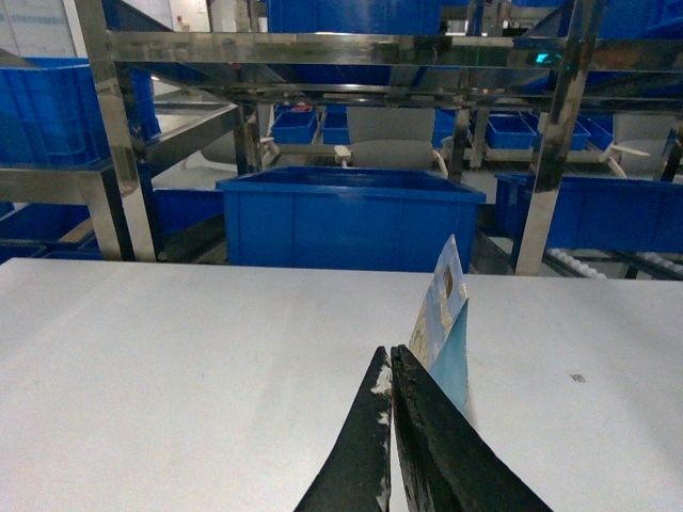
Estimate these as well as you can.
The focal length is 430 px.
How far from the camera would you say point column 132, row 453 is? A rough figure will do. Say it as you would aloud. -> forty centimetres
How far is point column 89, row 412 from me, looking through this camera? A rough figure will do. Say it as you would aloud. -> forty-four centimetres
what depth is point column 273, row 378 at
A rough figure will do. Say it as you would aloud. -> forty-nine centimetres
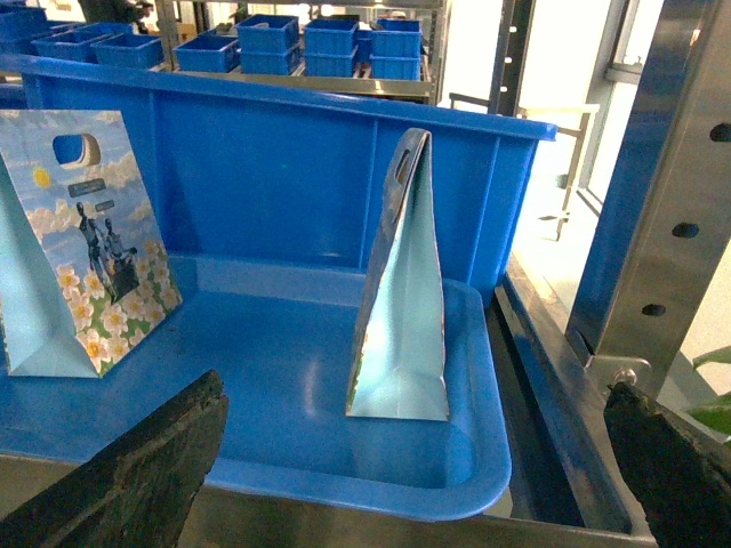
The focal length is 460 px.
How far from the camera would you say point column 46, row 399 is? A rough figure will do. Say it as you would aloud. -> twenty-seven centimetres
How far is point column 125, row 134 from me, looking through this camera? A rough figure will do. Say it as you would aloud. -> thirty-four centimetres
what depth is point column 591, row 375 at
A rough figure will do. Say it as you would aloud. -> twenty-nine centimetres
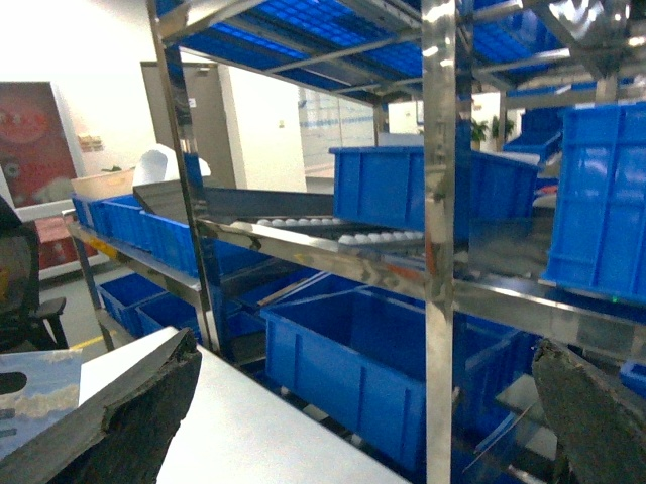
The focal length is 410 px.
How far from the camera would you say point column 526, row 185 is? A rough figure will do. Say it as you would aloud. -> ninety-nine centimetres
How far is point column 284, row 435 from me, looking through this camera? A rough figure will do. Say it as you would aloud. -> seventy-three centimetres
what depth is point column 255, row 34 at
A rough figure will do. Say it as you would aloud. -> eighty-one centimetres
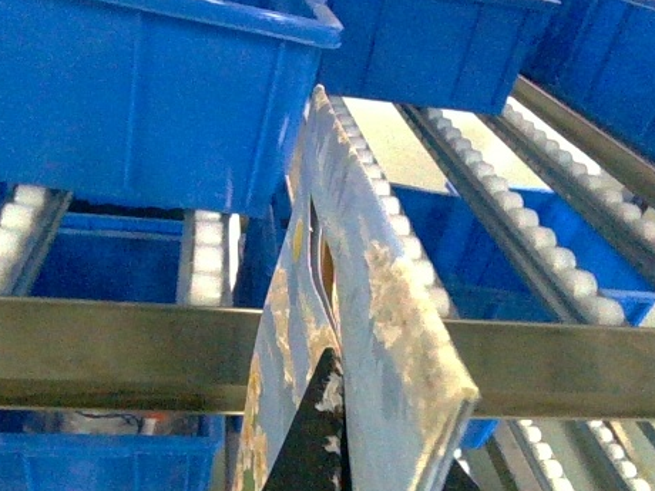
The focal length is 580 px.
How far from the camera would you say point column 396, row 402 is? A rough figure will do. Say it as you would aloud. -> seven centimetres
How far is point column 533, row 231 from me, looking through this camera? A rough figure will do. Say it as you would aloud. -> fifty-six centimetres
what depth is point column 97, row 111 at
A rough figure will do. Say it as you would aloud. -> forty-two centimetres
